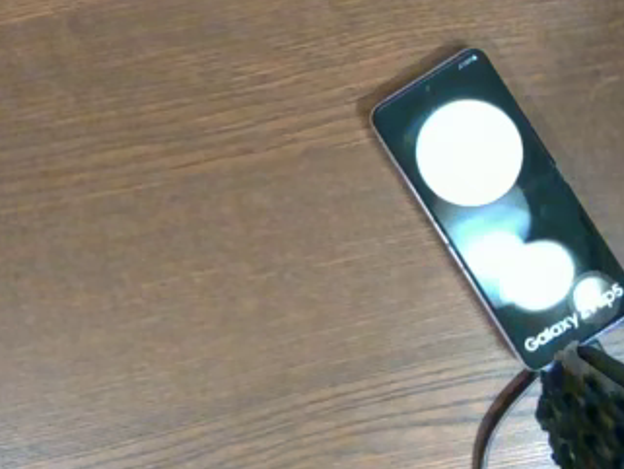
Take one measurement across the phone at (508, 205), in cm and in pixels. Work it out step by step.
Actual span ≈ 7.0 cm
Edge pixels: (447, 244), (559, 173)
Span in the image = √((559 − 447)² + (244 − 173)²) = 133 px
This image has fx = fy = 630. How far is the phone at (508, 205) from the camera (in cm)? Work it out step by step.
Depth = focal length × actual span / span in the image = 630 × 7.0 / 133 = 33.2 cm
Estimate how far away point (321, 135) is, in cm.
34.6
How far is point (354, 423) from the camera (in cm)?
34.4
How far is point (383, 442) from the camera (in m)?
0.343
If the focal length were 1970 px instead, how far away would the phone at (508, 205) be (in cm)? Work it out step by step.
Depth = focal length × actual span / span in the image = 1970 × 7.0 / 133 = 103.7 cm
